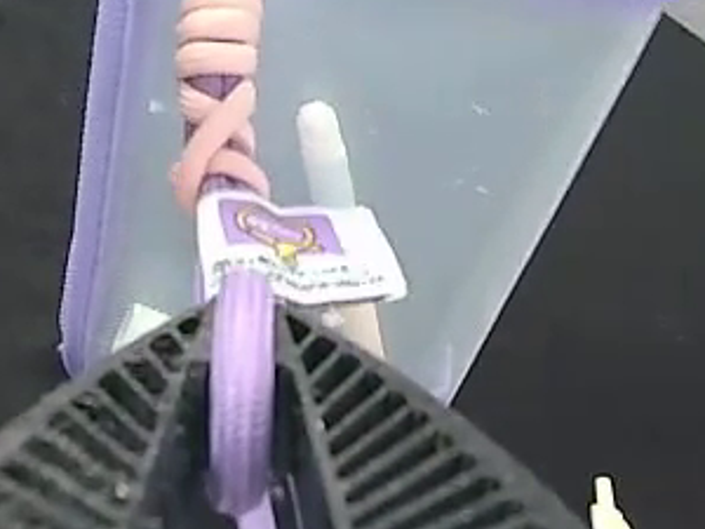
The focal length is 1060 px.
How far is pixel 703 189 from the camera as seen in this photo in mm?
487

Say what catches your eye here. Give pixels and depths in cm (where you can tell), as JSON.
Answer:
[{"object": "pink knotted cord", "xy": [217, 69]}, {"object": "purple strap", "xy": [245, 400], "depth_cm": 12.3}, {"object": "label", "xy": [301, 257]}, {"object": "white stick", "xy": [323, 163]}]

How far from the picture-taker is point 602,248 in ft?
1.490

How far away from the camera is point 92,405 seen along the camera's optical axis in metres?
0.114

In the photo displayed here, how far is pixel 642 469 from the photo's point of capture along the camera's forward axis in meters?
0.405

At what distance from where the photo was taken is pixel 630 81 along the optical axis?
0.514 metres

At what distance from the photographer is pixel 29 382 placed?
36.1 cm

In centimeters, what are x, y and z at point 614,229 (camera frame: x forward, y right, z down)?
(46.1, 11.2, -1.5)

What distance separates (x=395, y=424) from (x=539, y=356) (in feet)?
1.039

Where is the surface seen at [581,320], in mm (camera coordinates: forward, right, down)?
(433, 91, 22)

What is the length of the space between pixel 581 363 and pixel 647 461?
0.042 m

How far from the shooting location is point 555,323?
1.406ft

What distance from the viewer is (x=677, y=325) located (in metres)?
0.443

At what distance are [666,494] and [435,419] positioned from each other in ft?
1.041
